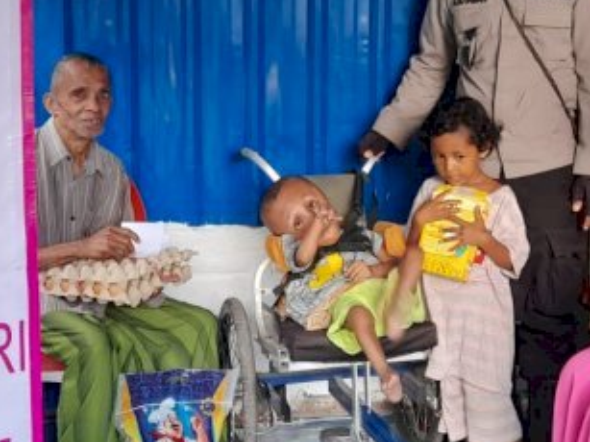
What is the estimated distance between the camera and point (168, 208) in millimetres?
4392

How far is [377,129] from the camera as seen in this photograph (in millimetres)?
4156

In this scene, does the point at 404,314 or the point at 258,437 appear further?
the point at 258,437

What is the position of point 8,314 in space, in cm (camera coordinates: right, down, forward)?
(-68, 22, 255)

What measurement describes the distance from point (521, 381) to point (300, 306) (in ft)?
3.14

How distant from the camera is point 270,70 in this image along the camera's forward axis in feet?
14.1

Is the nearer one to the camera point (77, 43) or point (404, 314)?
point (404, 314)

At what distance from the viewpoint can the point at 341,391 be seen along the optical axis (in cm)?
408

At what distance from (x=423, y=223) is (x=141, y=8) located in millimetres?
1558

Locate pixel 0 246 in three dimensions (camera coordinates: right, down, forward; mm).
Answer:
(-693, 59, 2517)

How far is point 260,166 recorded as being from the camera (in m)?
4.09

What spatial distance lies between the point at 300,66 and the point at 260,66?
0.17m

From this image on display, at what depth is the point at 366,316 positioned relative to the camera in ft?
11.3

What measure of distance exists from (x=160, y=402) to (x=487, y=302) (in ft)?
3.56

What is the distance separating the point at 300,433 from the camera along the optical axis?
4178 mm

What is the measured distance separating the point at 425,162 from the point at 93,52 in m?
1.46

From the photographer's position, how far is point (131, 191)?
391cm

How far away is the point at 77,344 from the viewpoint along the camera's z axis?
3319 mm

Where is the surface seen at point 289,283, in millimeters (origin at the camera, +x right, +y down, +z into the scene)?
(-18, 211, 3616)

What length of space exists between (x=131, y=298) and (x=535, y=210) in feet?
4.79
